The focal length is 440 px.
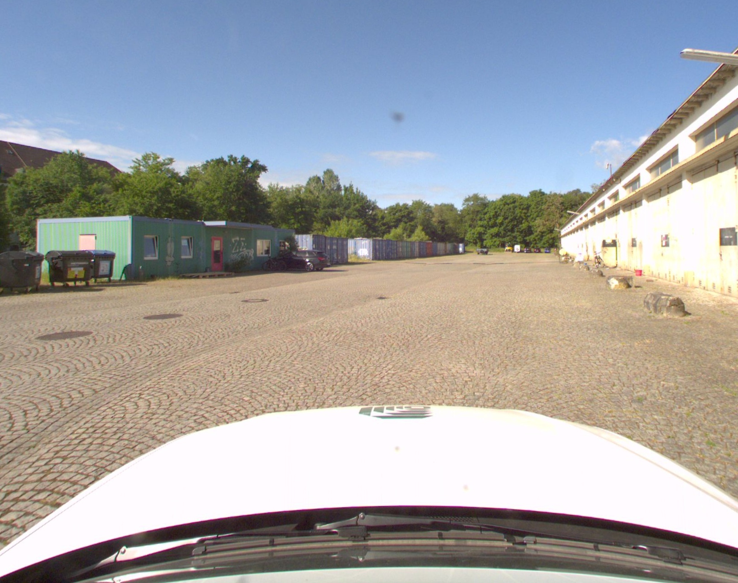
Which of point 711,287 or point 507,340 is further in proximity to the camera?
point 711,287

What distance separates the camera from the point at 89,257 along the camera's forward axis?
18.0 m

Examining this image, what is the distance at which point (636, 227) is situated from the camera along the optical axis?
857 inches

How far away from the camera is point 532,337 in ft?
22.9

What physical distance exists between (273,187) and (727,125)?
6895cm

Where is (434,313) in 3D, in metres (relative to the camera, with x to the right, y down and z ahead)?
(1.52, 0.48, 10.22)

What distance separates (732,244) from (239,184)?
57215 millimetres

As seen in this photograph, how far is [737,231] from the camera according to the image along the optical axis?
10.3 m

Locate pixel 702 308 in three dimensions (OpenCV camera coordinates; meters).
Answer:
(7.37, 0.37, 9.45)

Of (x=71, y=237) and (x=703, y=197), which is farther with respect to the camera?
(x=71, y=237)

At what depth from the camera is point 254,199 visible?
63259 mm

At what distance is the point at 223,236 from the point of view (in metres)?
27.0

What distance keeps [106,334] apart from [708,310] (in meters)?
12.1

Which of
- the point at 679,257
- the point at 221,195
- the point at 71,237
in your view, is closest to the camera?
the point at 679,257

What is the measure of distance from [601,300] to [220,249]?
2178 centimetres

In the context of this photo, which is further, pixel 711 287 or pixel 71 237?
pixel 71 237

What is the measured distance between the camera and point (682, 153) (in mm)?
13566

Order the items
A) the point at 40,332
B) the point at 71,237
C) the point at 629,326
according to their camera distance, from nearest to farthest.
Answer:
the point at 629,326
the point at 40,332
the point at 71,237

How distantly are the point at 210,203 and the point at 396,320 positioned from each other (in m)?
50.3

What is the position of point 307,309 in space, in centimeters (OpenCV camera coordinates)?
(-161, 42, 1174)

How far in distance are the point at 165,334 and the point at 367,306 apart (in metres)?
5.52

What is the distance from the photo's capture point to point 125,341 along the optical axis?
7.92 metres

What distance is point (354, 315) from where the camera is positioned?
10.6 meters
